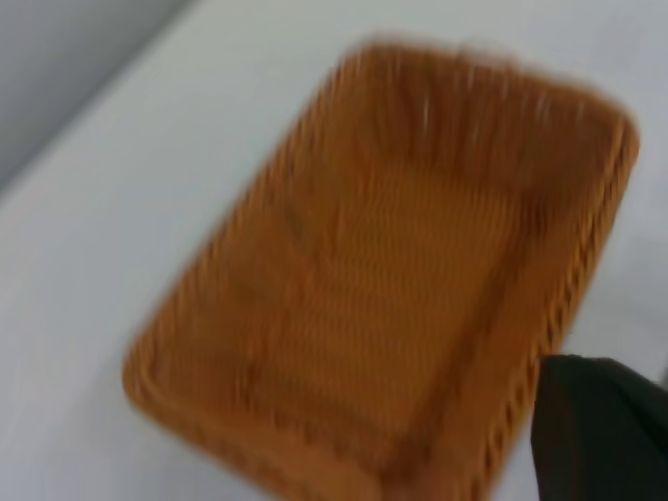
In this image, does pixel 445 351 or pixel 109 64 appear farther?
pixel 109 64

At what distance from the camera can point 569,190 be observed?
17.12 inches

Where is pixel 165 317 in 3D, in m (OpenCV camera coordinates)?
(-0.101, 0.035, 0.370)

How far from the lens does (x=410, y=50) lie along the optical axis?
45.0cm

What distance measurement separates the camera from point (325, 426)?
41.6 cm

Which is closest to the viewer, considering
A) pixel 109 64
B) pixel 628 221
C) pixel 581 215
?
pixel 581 215

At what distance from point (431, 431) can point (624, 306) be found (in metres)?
0.19

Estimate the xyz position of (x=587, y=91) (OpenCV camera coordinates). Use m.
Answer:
(0.157, -0.107, 0.413)

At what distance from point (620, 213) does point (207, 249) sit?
1.105ft

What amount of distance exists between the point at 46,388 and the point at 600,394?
518 millimetres

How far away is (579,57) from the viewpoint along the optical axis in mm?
595

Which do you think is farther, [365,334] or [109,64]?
[109,64]

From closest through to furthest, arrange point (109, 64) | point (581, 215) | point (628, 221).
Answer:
1. point (581, 215)
2. point (628, 221)
3. point (109, 64)

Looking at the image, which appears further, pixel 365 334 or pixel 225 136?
pixel 225 136

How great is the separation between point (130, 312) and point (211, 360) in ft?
0.56

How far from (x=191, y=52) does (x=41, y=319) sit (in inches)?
12.23

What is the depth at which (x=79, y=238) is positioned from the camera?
590 millimetres

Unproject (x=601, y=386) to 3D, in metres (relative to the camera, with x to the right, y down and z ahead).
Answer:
(0.043, 0.021, 0.107)

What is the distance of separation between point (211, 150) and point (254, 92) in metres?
0.08

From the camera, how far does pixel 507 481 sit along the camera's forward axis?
444 millimetres

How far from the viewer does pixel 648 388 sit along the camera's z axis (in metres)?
0.11

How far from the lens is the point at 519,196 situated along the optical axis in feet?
1.55

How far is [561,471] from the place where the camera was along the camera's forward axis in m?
0.08
